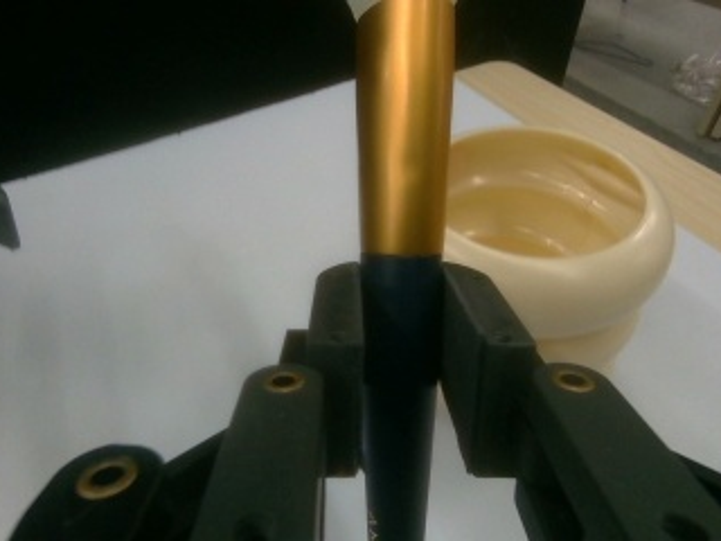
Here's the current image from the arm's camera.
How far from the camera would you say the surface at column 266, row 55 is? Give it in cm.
43.4 centimeters.
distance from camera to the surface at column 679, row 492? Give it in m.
0.048 meters.
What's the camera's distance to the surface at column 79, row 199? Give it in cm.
36.1 centimeters.
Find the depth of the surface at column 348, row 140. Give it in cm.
39.6 centimeters.
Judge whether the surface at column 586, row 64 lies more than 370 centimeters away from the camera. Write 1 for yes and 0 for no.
0
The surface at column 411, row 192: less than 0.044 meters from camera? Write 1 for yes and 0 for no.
0
